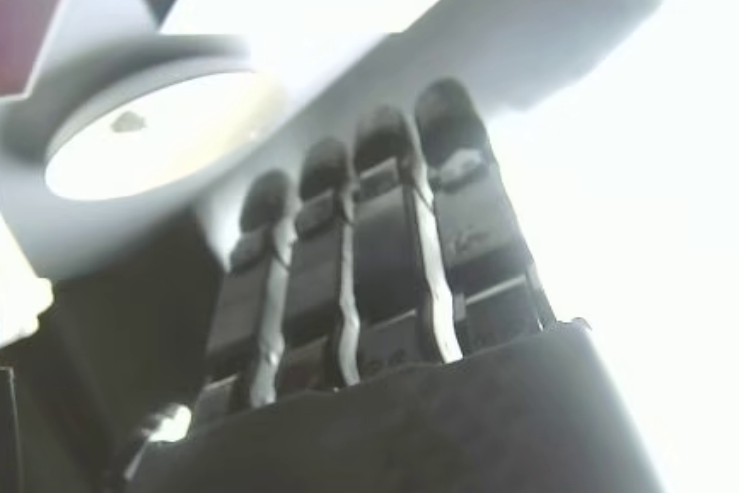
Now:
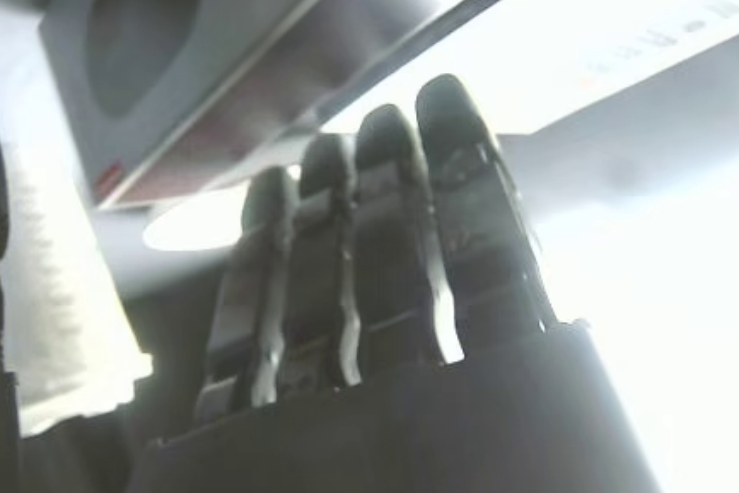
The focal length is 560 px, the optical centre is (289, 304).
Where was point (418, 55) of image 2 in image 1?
out of view
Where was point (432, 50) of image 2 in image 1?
out of view
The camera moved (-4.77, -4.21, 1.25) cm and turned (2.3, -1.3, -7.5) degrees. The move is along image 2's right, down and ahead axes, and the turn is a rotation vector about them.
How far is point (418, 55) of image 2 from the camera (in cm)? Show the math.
Same point in image 1: out of view, so can't triangulate
Estimated depth ≈ 19.8 cm
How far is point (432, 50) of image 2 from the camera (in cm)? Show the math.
Same point in image 1: out of view, so can't triangulate
Estimated depth ≈ 19.5 cm
